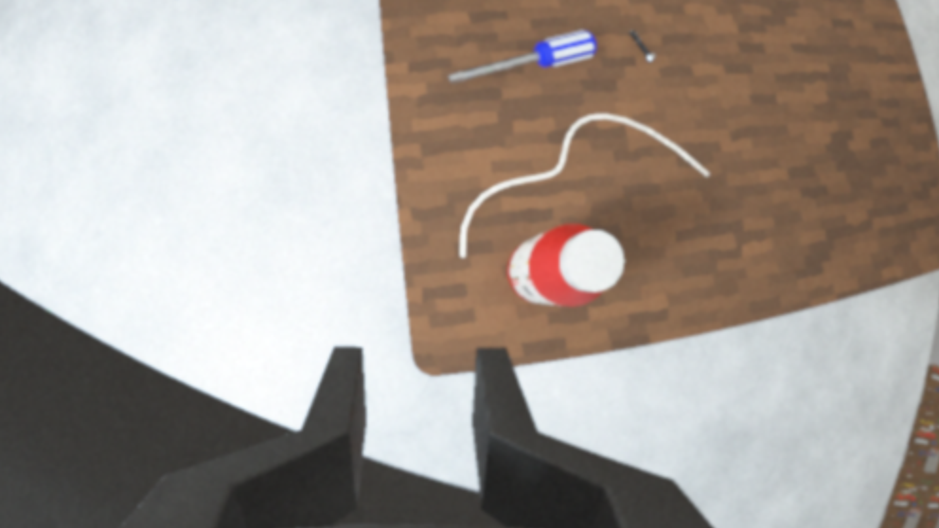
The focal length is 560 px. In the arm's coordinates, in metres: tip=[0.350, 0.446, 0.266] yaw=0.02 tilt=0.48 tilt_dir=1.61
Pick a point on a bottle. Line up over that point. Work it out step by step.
Bottle: pixel (578, 264)
Spot straight below the gripper: (425, 316)
Offset right in the picture: about 0.076 m
Offset up in the picture: about 0.032 m
Picture right, in the arm's axes = (cos(yaw), sin(yaw)) = (cos(0.02), sin(0.02)) = (1.000, 0.020)
Picture up, in the arm's axes = (-sin(yaw), cos(yaw)) = (-0.020, 1.000)
Move = offset right * picture right + offset up * picture up = 0.076 * (1.000, 0.020) + 0.032 * (-0.020, 1.000) = (0.075, 0.034) m
Target = tip + move = (0.350, 0.446) + (0.075, 0.034) = (0.425, 0.480) m
Length of the move = sqrt(0.075^2 + 0.034^2) = 0.082 m
Lined up before the move (within 0.02 m)? 0.082 >= 0.02, so no
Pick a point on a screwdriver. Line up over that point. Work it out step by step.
Screwdriver: pixel (540, 55)
Spot straight below the gripper: (425, 316)
Offset right in the picture: about 0.087 m
Offset up in the picture: about 0.197 m
Picture right, in the arm's axes = (cos(yaw), sin(yaw)) = (cos(0.02), sin(0.02)) = (1.000, 0.020)
Picture up, in the arm's axes = (-sin(yaw), cos(yaw)) = (-0.020, 1.000)
Move = offset right * picture right + offset up * picture up = 0.087 * (1.000, 0.020) + 0.197 * (-0.020, 1.000) = (0.083, 0.199) m
Target = tip + move = (0.350, 0.446) + (0.083, 0.199) = (0.433, 0.645) m
Length of the move = sqrt(0.083^2 + 0.199^2) = 0.216 m
Lined up before the move (within 0.02 m)? 0.216 >= 0.02, so no
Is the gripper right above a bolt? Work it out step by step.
Bolt: pixel (642, 46)
Spot straight below the gripper: (425, 316)
Offset right in the picture: about 0.178 m
Offset up in the picture: about 0.216 m
Picture right, in the arm's axes = (cos(yaw), sin(yaw)) = (cos(0.02), sin(0.02)) = (1.000, 0.020)
Picture up, in the arm's axes = (-sin(yaw), cos(yaw)) = (-0.020, 1.000)
Move = offset right * picture right + offset up * picture up = 0.178 * (1.000, 0.020) + 0.216 * (-0.020, 1.000) = (0.174, 0.220) m
Target = tip + move = (0.350, 0.446) + (0.174, 0.220) = (0.524, 0.666) m
Length of the move = sqrt(0.174^2 + 0.220^2) = 0.280 m
Lined up (within 0.02 m)? 0.280 >= 0.02, so no
